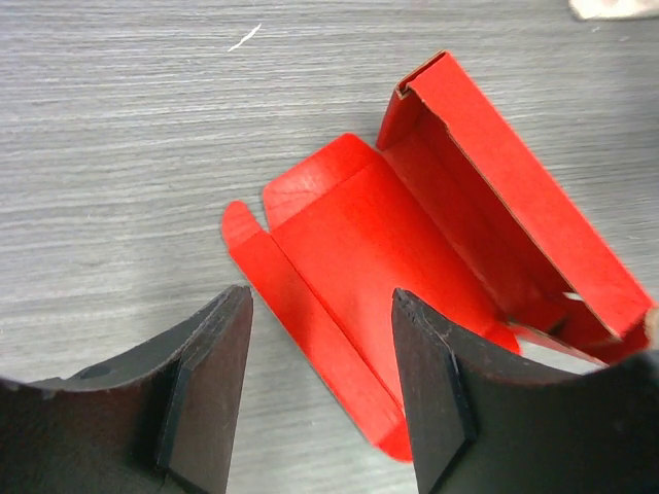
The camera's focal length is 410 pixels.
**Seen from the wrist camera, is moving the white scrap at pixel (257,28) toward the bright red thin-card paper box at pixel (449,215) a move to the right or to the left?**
right

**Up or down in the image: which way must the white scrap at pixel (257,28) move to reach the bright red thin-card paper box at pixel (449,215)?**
down

